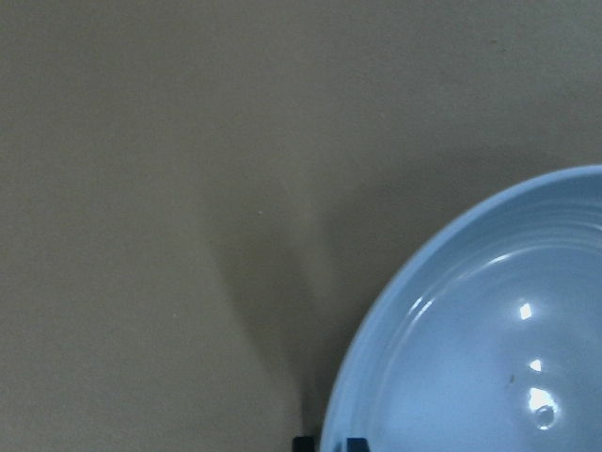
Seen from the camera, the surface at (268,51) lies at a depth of 5.7in.
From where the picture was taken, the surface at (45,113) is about 5.3in away.
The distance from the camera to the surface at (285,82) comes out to 5.8in.
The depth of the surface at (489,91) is 6.4in.
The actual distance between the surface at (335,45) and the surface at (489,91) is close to 2.4in.
